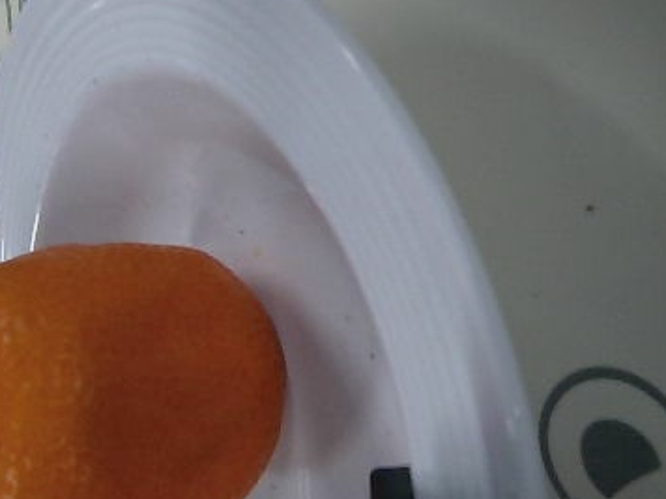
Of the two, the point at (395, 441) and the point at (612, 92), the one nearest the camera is the point at (612, 92).
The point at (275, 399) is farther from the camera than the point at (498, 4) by 3.5 cm.
